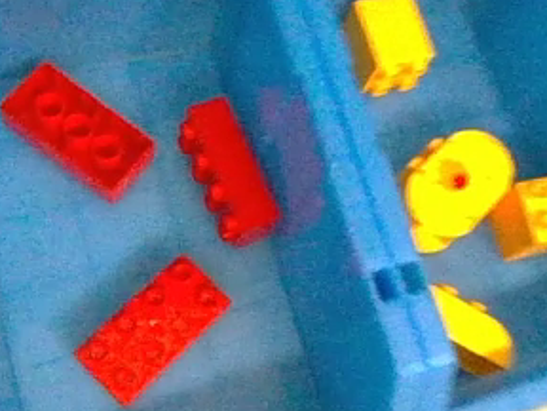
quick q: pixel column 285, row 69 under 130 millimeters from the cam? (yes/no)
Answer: No
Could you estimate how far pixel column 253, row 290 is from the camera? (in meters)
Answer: 0.356 meters
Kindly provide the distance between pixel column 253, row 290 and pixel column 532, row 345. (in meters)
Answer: 0.147 meters
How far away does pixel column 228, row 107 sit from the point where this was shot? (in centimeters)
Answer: 35.4 centimeters
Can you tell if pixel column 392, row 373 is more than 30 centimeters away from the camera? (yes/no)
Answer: No
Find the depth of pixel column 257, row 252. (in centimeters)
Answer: 36.2 centimeters
